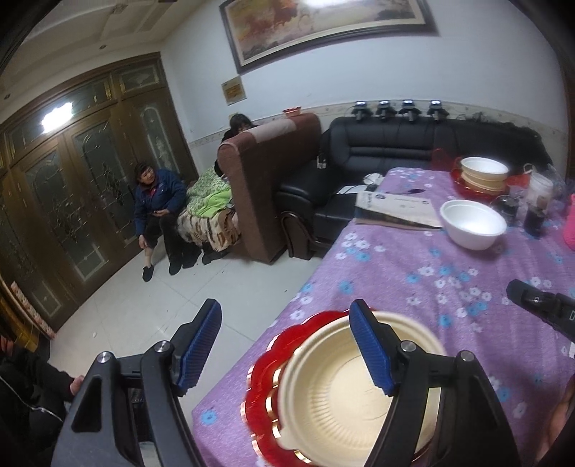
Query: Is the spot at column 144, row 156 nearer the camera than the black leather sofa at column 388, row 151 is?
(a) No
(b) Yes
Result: a
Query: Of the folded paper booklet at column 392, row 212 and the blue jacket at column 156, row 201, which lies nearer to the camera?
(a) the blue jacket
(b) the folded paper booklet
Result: b
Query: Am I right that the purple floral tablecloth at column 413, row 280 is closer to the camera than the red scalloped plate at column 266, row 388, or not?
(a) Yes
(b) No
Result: b
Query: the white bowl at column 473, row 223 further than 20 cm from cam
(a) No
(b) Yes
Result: b
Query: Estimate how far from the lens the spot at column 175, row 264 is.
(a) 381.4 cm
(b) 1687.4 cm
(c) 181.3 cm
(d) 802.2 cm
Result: c
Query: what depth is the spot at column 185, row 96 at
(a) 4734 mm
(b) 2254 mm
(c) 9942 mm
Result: b
